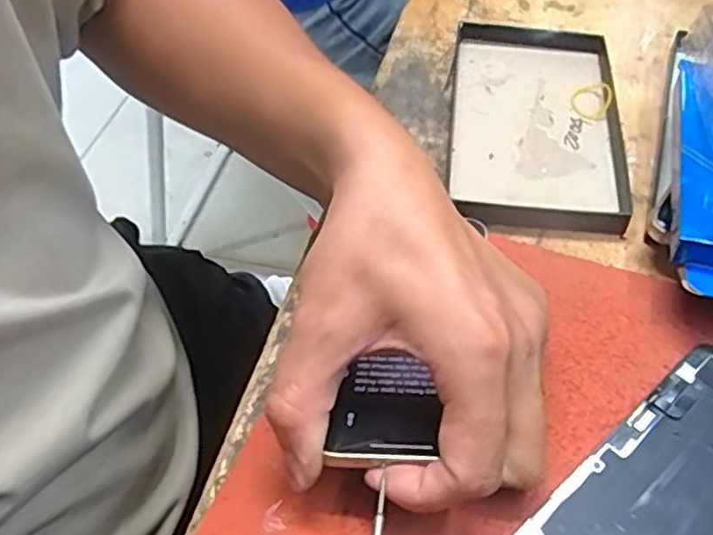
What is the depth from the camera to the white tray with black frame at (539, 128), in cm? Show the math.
Edges: (538, 29), (538, 230)
Actual size across the line of sight ≈ 12.4 cm
Size in pixels = 230 - 29 = 201 px
Focal length ≈ 690 px
Depth = focal length * actual size / size in pixels = 690 * 12.4 / 201 = 42.6 cm
